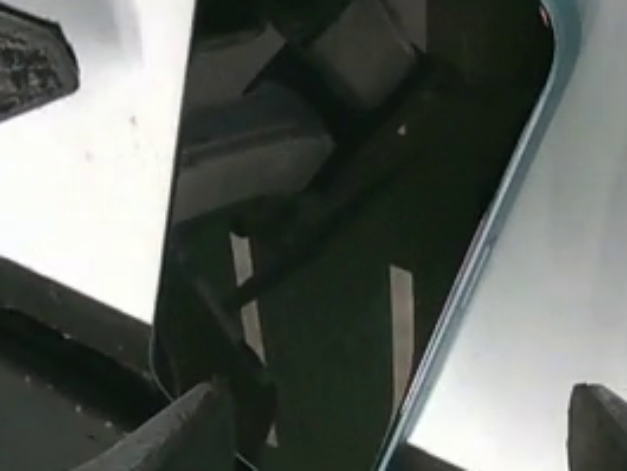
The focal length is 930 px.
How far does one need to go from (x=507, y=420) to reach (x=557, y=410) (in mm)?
12

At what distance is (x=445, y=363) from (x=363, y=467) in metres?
0.032

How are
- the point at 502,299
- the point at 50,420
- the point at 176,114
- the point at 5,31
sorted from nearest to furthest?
the point at 502,299, the point at 5,31, the point at 176,114, the point at 50,420

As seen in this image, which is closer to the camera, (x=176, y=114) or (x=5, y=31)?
(x=5, y=31)

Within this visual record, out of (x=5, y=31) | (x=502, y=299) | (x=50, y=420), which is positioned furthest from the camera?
(x=50, y=420)

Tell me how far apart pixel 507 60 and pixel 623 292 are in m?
0.045

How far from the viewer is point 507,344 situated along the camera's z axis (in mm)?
174

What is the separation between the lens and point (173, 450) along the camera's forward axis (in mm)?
114

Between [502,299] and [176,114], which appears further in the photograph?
[176,114]

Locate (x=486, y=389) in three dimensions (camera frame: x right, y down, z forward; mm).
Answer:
(35, 31, 181)

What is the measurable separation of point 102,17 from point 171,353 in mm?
79

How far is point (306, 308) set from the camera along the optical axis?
0.624ft

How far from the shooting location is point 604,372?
0.162 m

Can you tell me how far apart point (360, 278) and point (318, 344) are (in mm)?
23

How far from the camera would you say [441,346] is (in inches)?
6.93

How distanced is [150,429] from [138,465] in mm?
15

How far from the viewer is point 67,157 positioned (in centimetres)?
24.4

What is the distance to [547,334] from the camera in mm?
167

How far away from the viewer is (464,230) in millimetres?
156

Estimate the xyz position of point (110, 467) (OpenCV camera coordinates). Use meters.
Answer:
(-0.024, 0.027, 0.110)

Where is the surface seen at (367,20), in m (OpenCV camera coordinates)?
(0.009, -0.035, 0.153)

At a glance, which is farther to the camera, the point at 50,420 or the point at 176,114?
the point at 50,420

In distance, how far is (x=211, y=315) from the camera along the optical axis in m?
0.212
